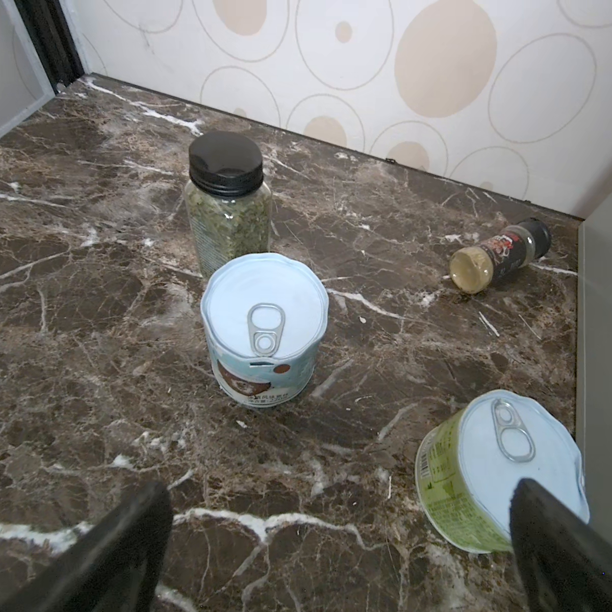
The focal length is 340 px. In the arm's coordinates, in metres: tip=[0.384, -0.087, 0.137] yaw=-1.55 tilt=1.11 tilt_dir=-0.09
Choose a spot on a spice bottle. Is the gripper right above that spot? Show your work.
Spice bottle: pixel (480, 264)
Where the gripper would land: (286, 543)
Offset right in the image: about 0.150 m
Offset up in the image: about 0.190 m
Image right, in the arm's axes = (cos(yaw), sin(yaw)) = (cos(-1.55), sin(-1.55)) = (0.021, -1.000)
Image up, in the arm's axes = (-sin(yaw), cos(yaw)) = (1.000, 0.021)
Move = offset right * image right + offset up * image up = 0.150 * (0.021, -1.000) + 0.190 * (1.000, 0.021) = (0.193, -0.146) m
Target = tip + move = (0.384, -0.087) + (0.193, -0.146) = (0.577, -0.233) m
Distance to move = sqrt(0.193^2 + (-0.146)^2) = 0.242 m
Lined up (within 0.02 m)? 0.242 >= 0.02, so no
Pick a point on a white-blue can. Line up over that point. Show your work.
White-blue can: pixel (265, 298)
Where the gripper would land: (286, 543)
Offset right in the image: about -0.028 m
Offset up in the image: about 0.113 m
Image right, in the arm's axes = (cos(yaw), sin(yaw)) = (cos(-1.55), sin(-1.55)) = (0.021, -1.000)
Image up, in the arm's axes = (-sin(yaw), cos(yaw)) = (1.000, 0.021)
Move = offset right * image right + offset up * image up = -0.028 * (0.021, -1.000) + 0.113 * (1.000, 0.021) = (0.112, 0.030) m
Target = tip + move = (0.384, -0.087) + (0.112, 0.030) = (0.496, -0.057) m
Distance to move = sqrt(0.112^2 + 0.030^2) = 0.116 m
Lined up before the move (within 0.02 m)? 0.116 >= 0.02, so no
